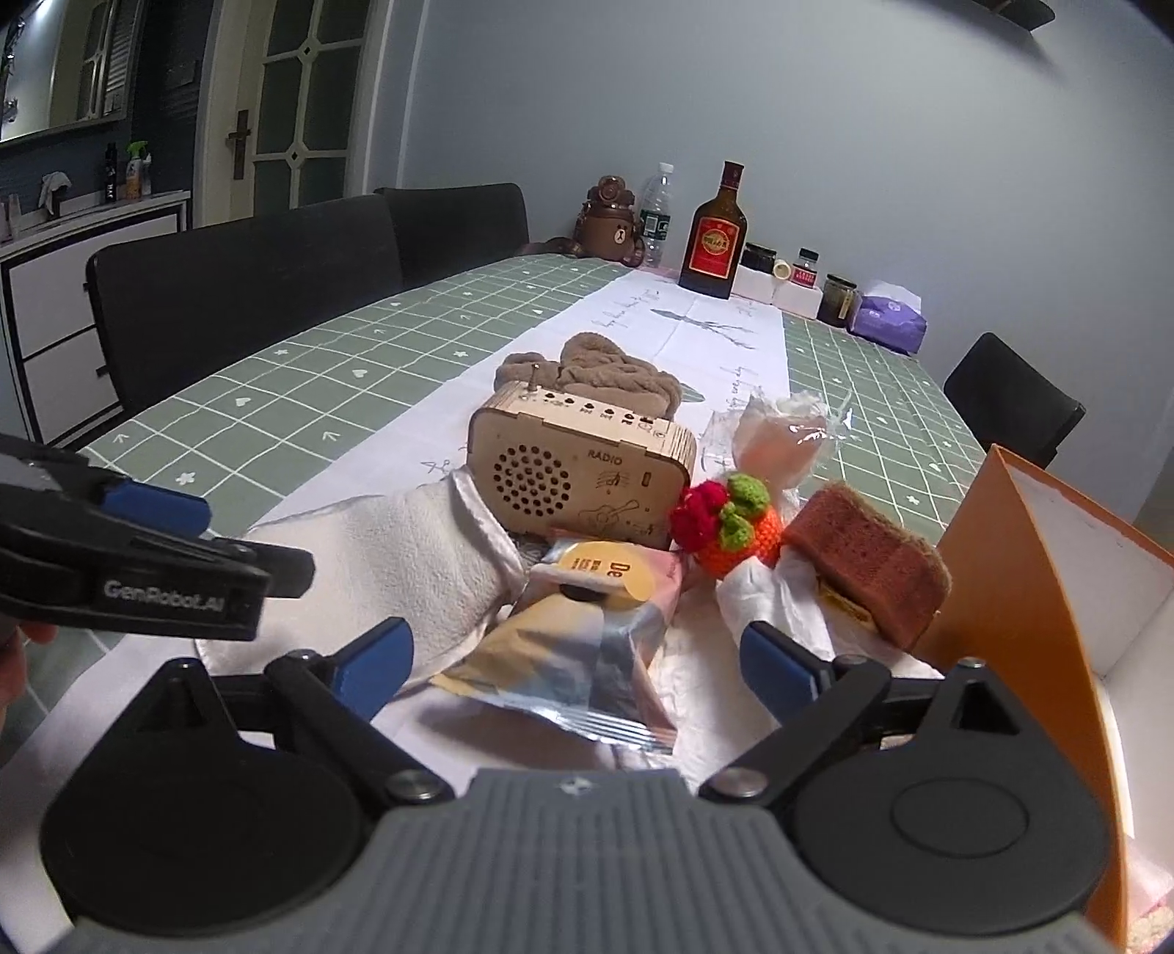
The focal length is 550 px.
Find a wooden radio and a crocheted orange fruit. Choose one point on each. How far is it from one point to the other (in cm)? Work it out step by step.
Wooden radio: pixel (552, 459), depth ~ 27.1 cm
Crocheted orange fruit: pixel (727, 525), depth ~ 23.0 cm
Gap across the image ~ 8.3 cm
Depth gap = 27.1 - 23.0 = 4.1 cm
Total distance = sqrt(gap across the image**2 + depth gap**2) = sqrt(8.3**2 + 4.1**2) = 9.3 cm
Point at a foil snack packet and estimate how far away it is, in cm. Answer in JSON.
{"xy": [580, 637], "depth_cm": 18.9}
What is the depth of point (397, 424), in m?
0.380
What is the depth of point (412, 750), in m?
0.186
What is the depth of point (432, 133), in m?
1.067
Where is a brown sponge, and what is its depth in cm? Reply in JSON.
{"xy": [870, 558], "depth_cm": 18.7}
